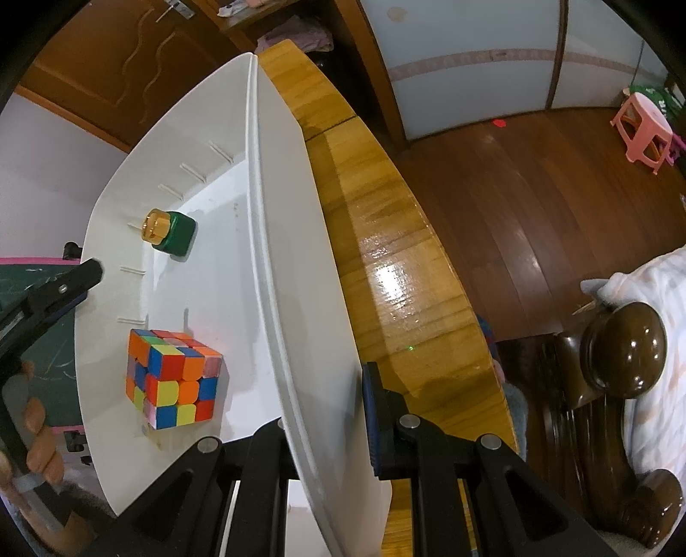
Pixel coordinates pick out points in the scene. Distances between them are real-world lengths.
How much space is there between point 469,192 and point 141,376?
93.2 centimetres

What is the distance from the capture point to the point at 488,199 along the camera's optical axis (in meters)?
0.74

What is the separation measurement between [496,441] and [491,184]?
92.3 centimetres

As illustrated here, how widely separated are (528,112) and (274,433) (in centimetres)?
132.5

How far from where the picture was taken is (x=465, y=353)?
0.411 feet

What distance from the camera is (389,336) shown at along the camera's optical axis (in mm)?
140

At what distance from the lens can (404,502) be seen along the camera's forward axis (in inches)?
4.75

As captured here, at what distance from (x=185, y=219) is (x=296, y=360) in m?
0.20

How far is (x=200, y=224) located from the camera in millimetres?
209

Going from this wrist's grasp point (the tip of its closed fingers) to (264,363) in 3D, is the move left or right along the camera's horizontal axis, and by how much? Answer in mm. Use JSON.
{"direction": "left", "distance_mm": 54}

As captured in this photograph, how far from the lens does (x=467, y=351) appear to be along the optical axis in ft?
0.41

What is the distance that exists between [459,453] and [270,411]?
12.3 centimetres

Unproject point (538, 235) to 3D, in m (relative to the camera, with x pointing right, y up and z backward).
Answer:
(0.614, 0.214, -0.666)

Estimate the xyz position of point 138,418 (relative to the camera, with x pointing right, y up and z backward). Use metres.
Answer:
(-0.205, -0.114, -0.181)

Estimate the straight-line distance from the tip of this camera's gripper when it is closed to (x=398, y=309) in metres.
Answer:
0.04

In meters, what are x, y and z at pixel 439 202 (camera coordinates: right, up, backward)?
(0.306, 0.330, -0.791)

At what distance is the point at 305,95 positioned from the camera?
199 mm

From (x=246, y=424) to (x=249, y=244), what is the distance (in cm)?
12.9

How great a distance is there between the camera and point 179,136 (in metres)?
0.16

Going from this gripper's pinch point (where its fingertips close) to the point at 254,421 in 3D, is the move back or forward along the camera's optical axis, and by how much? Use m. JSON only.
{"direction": "forward", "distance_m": 0.029}

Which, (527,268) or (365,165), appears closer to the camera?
(365,165)

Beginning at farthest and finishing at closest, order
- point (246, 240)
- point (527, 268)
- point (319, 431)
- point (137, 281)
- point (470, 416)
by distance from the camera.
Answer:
point (527, 268) → point (137, 281) → point (246, 240) → point (470, 416) → point (319, 431)

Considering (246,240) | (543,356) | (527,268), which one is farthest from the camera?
(527,268)

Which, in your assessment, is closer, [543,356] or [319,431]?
[319,431]

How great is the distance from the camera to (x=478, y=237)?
733 millimetres

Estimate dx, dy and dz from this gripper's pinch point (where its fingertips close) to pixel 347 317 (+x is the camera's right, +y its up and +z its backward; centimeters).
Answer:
(-0.1, 2.8, -1.0)

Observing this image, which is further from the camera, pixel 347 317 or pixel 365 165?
pixel 365 165
